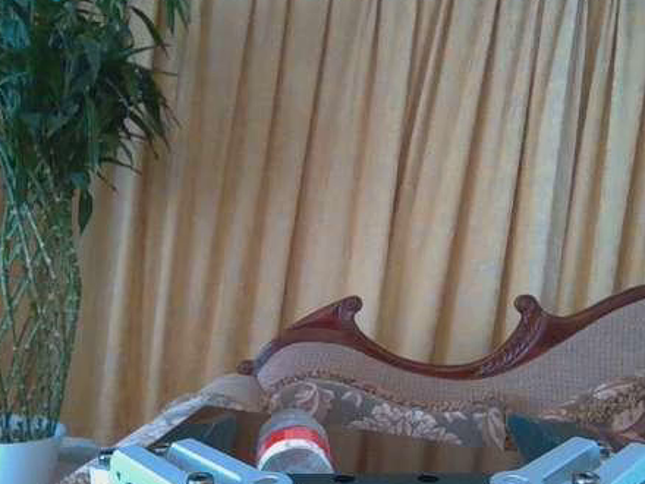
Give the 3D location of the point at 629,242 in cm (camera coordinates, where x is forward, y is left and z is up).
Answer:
(231.1, -125.5, -0.2)

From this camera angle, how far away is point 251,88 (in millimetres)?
2472

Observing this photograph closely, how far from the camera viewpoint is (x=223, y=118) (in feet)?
8.128

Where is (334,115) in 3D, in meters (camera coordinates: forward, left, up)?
(2.439, -0.054, 0.521)

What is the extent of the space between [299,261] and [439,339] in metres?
0.663

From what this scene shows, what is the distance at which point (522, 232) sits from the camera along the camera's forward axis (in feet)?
7.570

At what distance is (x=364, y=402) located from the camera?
158.9 cm

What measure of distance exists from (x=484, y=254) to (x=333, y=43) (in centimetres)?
106.7

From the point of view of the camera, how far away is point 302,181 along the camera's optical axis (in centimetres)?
244.1

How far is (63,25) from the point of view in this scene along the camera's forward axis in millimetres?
1722

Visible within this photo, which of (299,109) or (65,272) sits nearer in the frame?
(65,272)

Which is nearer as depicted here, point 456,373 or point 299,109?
point 456,373

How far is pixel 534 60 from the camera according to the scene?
2.353 metres

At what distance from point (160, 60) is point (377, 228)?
45.34 inches

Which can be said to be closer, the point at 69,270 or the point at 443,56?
the point at 69,270

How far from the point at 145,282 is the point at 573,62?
197.0 centimetres

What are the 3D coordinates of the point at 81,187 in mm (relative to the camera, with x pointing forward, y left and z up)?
(1854, 754, 170)

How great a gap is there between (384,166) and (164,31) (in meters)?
1.082

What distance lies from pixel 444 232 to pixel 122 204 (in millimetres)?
1354

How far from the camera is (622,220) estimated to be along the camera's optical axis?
2292mm

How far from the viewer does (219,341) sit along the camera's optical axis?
8.056 feet
